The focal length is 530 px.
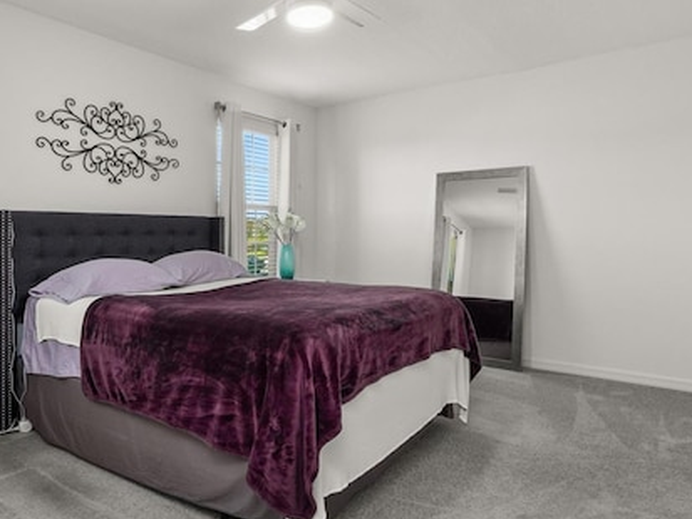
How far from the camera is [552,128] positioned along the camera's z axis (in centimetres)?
468

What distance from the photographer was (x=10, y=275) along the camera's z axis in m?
2.88

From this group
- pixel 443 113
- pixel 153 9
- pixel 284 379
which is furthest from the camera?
pixel 443 113

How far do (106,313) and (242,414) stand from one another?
98cm

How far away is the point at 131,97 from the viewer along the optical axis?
152 inches

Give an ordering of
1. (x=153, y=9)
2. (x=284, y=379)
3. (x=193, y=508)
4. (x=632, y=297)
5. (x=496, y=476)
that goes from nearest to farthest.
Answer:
(x=284, y=379), (x=193, y=508), (x=496, y=476), (x=153, y=9), (x=632, y=297)

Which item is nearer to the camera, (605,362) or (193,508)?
(193,508)

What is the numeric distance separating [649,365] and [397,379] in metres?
2.73

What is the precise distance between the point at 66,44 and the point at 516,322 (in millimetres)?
4161

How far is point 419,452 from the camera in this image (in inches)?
114

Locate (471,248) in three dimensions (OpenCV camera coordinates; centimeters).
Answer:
(114, -10, 501)

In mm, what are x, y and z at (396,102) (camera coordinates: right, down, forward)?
(496, -1608, 5437)

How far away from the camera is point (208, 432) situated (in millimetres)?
2007

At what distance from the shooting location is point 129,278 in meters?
3.00

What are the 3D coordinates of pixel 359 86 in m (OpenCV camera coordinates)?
(0.11, -1.69, 5.13)

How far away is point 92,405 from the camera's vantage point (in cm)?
251

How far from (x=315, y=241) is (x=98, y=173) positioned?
9.23ft

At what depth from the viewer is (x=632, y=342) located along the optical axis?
4.39 meters

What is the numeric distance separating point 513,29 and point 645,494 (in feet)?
9.77

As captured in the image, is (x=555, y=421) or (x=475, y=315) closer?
(x=555, y=421)

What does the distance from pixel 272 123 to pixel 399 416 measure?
361 cm

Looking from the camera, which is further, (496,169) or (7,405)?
(496,169)

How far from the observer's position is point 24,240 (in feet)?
9.68
